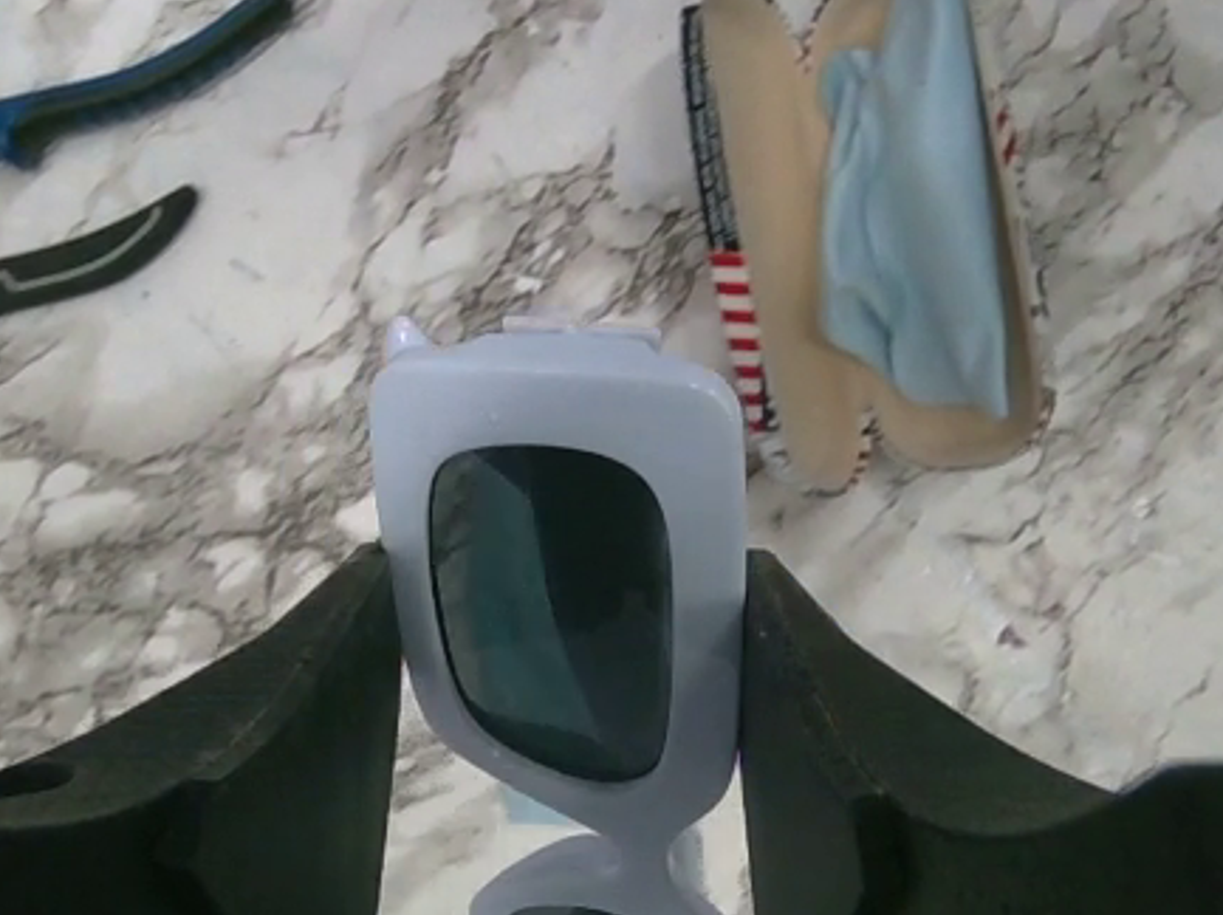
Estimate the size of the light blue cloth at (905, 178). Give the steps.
Real size: about 12.3 cm
Endpoints: (895, 1), (918, 398)
Size in the image = sqrt((918 - 895)^2 + (398 - 1)^2) = 398 px
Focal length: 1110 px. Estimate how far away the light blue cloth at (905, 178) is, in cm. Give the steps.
Depth = focal length * real size / size in the image = 1110 * 12.3 / 398 = 34.3 cm
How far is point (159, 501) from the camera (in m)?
0.360
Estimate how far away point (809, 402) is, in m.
0.336
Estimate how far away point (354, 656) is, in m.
0.111
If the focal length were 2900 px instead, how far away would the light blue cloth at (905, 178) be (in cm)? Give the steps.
Depth = focal length * real size / size in the image = 2900 * 12.3 / 398 = 89.6 cm
